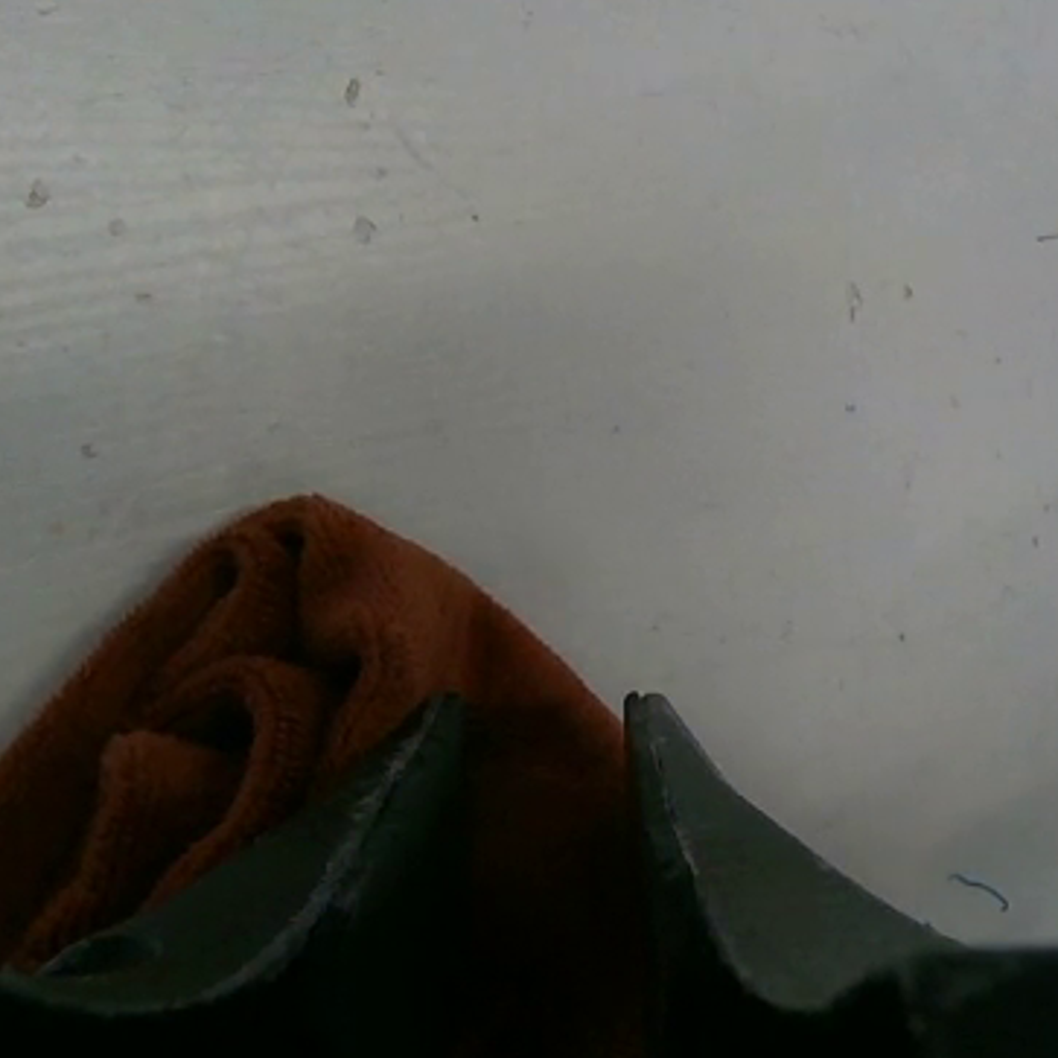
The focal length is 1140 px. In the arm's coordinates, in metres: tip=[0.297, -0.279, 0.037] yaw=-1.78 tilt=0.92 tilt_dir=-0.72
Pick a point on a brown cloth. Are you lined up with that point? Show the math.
Brown cloth: pixel (301, 633)
Going straight down, the gripper lands at: (524, 704)
Error right in the picture ≈ -0.028 m
Error up in the picture ≈ 0.011 m
Picture right, in the arm's axes = (cos(yaw), sin(yaw)) = (cos(-1.78), sin(-1.78)) = (-0.208, -0.978)
Picture up, in the arm's axes = (-sin(yaw), cos(yaw)) = (0.978, -0.208)
Move = error right * picture right + error up * picture up = -0.028 * (-0.208, -0.978) + 0.011 * (0.978, -0.208) = (0.017, 0.025) m
New position = tip + move = (0.297, -0.279) + (0.017, 0.025) = (0.314, -0.254) m
Length of the move = sqrt(0.017^2 + 0.025^2) = 0.030 m
Lined up (within 0.02 m)? 0.030 >= 0.02, so no
